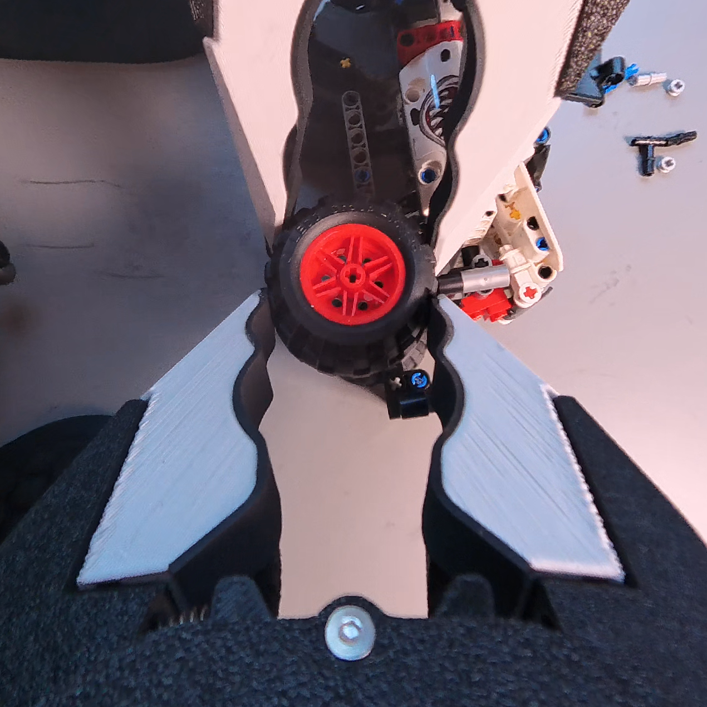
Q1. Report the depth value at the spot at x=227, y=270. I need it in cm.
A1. about 24.0 centimetres

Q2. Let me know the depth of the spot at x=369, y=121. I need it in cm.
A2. about 17.5 centimetres

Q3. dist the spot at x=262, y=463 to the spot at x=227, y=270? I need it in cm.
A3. about 18.1 centimetres

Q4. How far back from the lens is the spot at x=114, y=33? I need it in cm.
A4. about 24.0 centimetres

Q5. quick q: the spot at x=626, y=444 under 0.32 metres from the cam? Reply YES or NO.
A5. YES

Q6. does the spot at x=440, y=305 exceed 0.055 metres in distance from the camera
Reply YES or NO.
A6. YES

